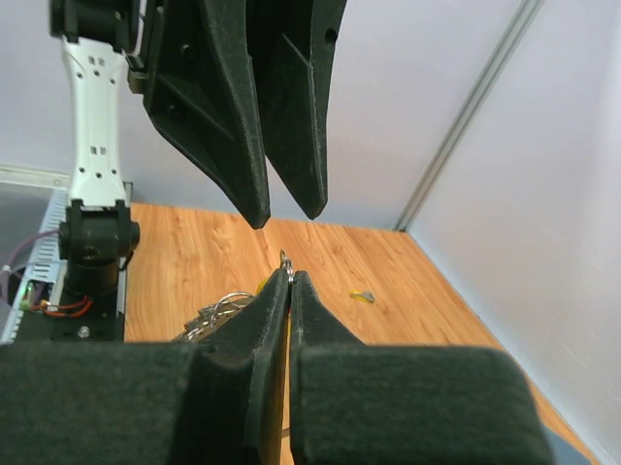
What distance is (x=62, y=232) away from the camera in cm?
44.6

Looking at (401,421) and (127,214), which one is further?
(127,214)

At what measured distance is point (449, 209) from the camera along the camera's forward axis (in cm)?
96.9

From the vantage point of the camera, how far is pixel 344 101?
0.83 metres

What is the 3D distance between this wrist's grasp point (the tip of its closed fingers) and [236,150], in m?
0.06

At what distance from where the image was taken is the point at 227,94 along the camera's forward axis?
0.483 feet

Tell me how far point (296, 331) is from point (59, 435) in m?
0.06

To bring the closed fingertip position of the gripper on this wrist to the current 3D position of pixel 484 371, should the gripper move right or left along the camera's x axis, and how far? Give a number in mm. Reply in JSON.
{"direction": "right", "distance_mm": 22}

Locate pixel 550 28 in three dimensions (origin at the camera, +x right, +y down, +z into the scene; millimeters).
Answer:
(502, -417, 771)

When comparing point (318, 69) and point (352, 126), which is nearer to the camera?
point (318, 69)

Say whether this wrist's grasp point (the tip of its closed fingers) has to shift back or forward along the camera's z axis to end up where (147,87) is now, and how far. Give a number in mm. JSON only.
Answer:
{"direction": "forward", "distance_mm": 25}

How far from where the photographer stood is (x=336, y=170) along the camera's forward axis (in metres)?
0.93

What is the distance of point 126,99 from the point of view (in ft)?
2.25

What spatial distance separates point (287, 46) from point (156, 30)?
0.06m

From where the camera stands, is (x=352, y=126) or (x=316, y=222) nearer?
(x=352, y=126)

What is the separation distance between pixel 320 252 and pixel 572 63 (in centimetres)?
62.4

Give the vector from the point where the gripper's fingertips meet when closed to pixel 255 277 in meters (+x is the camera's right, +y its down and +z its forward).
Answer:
(-0.089, 0.067, 0.543)

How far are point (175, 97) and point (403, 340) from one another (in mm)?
626

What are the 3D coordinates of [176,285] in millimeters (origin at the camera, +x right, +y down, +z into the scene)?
(-212, 89, 609)

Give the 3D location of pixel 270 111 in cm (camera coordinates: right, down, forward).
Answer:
(-1.9, -6.0, 19.0)

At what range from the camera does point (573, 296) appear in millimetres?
690

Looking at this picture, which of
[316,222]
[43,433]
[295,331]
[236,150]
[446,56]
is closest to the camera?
[43,433]

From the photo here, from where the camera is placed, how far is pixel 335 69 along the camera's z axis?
0.78m

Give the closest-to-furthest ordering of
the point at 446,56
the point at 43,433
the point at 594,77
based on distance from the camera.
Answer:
the point at 43,433 < the point at 594,77 < the point at 446,56

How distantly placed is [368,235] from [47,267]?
2.257 feet

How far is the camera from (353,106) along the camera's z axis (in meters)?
0.84

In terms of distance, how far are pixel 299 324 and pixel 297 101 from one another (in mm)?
117
